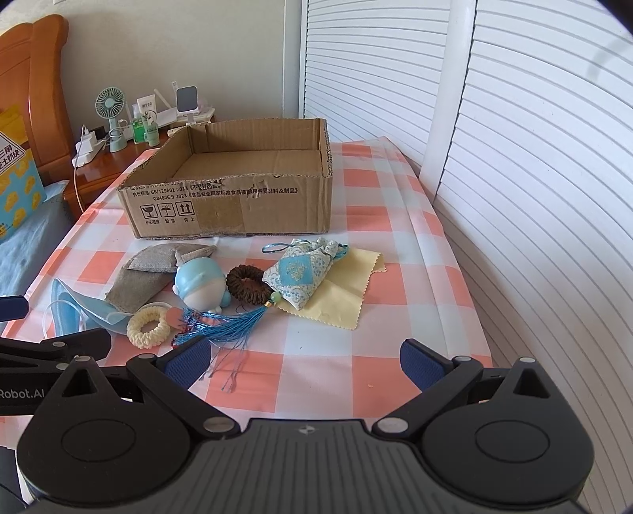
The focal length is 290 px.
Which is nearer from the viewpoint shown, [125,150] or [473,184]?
[473,184]

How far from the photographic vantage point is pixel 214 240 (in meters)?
0.344

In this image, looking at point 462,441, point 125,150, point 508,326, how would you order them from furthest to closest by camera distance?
1. point 125,150
2. point 508,326
3. point 462,441

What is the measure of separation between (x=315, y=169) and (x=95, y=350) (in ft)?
1.286

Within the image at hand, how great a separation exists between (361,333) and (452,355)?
0.087 m

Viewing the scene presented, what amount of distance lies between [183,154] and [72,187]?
1.446 ft

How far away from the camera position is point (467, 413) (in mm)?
55

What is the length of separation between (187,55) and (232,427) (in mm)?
1147

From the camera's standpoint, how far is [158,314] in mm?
249

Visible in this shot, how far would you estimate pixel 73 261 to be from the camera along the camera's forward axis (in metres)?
0.315

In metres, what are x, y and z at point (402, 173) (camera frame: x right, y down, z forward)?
(0.165, -0.168, 0.471)

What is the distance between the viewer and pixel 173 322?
247 mm

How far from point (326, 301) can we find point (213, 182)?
169 millimetres

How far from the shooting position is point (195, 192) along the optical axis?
0.977 ft

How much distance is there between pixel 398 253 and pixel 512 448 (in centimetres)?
29.7

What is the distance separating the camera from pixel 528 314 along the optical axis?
1.068 feet

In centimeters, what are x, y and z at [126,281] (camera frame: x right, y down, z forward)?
(-18.4, 1.0, 26.1)

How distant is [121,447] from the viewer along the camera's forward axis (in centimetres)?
4.2

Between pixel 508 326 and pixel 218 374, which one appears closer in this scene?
pixel 218 374

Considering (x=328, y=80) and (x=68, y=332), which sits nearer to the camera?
(x=68, y=332)

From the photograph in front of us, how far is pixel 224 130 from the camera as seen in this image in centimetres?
47.7

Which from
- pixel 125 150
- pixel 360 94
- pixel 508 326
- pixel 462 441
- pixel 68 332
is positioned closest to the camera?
pixel 462 441

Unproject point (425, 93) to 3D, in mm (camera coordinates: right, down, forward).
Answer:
(221, -333, 446)
